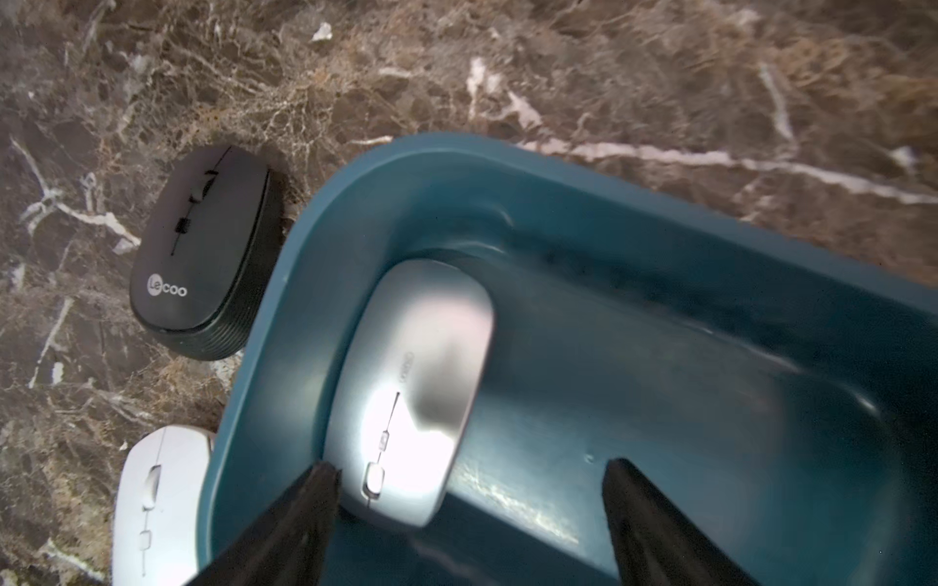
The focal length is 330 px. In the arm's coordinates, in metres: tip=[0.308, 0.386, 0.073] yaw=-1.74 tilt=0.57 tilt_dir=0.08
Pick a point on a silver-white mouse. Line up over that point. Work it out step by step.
Silver-white mouse: pixel (415, 359)
Spot straight below the gripper: (486, 424)
Gap right in the image ~ -0.026 m
Gap up in the image ~ 0.029 m
Image right, in the arm's axes = (cos(yaw), sin(yaw)) = (cos(-1.74), sin(-1.74)) = (-0.168, -0.986)
Image up, in the arm's axes = (-sin(yaw), cos(yaw)) = (0.986, -0.168)
Move = gap right * image right + gap up * image up = -0.026 * (-0.168, -0.986) + 0.029 * (0.986, -0.168) = (0.033, 0.021) m
Target = tip + move = (0.308, 0.386) + (0.033, 0.021) = (0.341, 0.407) m
Length of the move = sqrt(0.033**2 + 0.021**2) = 0.039 m
Lined up before moving (within 0.02 m)? 0.039 >= 0.02, so no
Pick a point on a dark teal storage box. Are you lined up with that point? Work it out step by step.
Dark teal storage box: pixel (701, 348)
Spot straight below the gripper: (486, 424)
Gap right in the image ~ 0.092 m
Gap up in the image ~ 0.033 m
Image right, in the arm's axes = (cos(yaw), sin(yaw)) = (cos(-1.74), sin(-1.74)) = (-0.168, -0.986)
Image up, in the arm's axes = (-sin(yaw), cos(yaw)) = (0.986, -0.168)
Move = gap right * image right + gap up * image up = 0.092 * (-0.168, -0.986) + 0.033 * (0.986, -0.168) = (0.017, -0.096) m
Target = tip + move = (0.308, 0.386) + (0.017, -0.096) = (0.325, 0.290) m
Length of the move = sqrt(0.017**2 + (-0.096)**2) = 0.097 m
Lined up (within 0.02 m)? 0.097 >= 0.02, so no
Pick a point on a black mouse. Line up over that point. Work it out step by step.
Black mouse: pixel (210, 245)
Spot straight below the gripper: (486, 424)
Gap right in the image ~ -0.121 m
Gap up in the image ~ 0.074 m
Image right, in the arm's axes = (cos(yaw), sin(yaw)) = (cos(-1.74), sin(-1.74)) = (-0.168, -0.986)
Image up, in the arm's axes = (-sin(yaw), cos(yaw)) = (0.986, -0.168)
Move = gap right * image right + gap up * image up = -0.121 * (-0.168, -0.986) + 0.074 * (0.986, -0.168) = (0.093, 0.107) m
Target = tip + move = (0.308, 0.386) + (0.093, 0.107) = (0.401, 0.493) m
Length of the move = sqrt(0.093**2 + 0.107**2) = 0.142 m
Lined up before moving (within 0.02 m)? 0.142 >= 0.02, so no
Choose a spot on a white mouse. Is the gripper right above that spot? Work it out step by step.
White mouse: pixel (167, 460)
Spot straight below the gripper: (486, 424)
Gap right in the image ~ -0.149 m
Gap up in the image ~ -0.019 m
Image right, in the arm's axes = (cos(yaw), sin(yaw)) = (cos(-1.74), sin(-1.74)) = (-0.168, -0.986)
Image up, in the arm's axes = (-sin(yaw), cos(yaw)) = (0.986, -0.168)
Move = gap right * image right + gap up * image up = -0.149 * (-0.168, -0.986) + (-0.019) * (0.986, -0.168) = (0.006, 0.150) m
Target = tip + move = (0.308, 0.386) + (0.006, 0.150) = (0.314, 0.536) m
Length of the move = sqrt(0.006**2 + 0.150**2) = 0.150 m
Lined up (within 0.02 m)? 0.150 >= 0.02, so no
